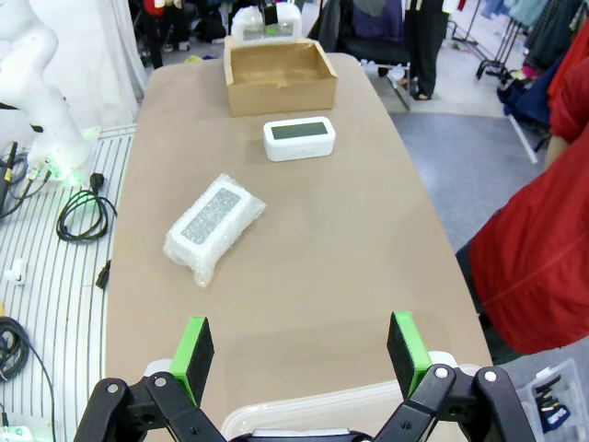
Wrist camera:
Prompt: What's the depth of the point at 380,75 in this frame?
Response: 250.2 centimetres

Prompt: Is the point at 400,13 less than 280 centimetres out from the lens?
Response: yes

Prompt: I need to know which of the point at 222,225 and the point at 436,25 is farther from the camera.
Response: the point at 436,25

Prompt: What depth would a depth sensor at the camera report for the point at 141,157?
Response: 64.5 centimetres

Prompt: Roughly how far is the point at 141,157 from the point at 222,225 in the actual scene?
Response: 29.4 centimetres

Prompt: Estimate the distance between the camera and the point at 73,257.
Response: 65.2 centimetres

